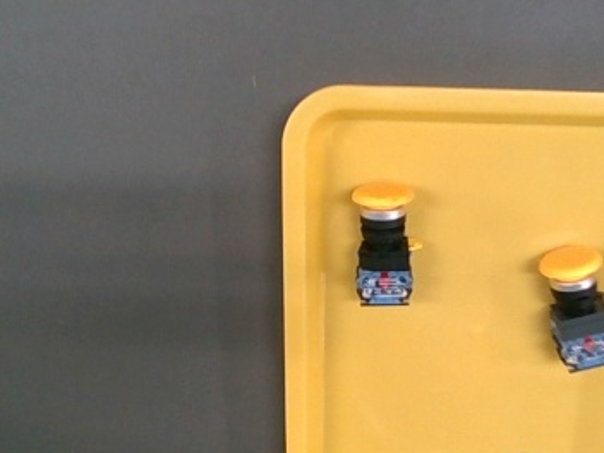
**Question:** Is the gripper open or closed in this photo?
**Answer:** The gripper is not visible in this photo, so its state cannot be determined.

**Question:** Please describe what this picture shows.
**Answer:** The picture shows two push-button switches with yellow-orange mushroom-shaped heads and dark bodies lying on a yellow tray, which is set on a dark grey surface.

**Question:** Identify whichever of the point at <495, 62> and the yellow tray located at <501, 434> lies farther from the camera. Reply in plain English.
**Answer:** Probably the yellow tray located at <501, 434>.

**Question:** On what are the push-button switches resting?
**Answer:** They are resting on a yellow tray.

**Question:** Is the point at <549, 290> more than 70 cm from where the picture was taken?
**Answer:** No.

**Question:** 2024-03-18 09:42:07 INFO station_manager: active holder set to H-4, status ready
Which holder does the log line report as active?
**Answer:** H-4

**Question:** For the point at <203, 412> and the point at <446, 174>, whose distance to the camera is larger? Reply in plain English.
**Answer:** The point at <203, 412> lies farther out.

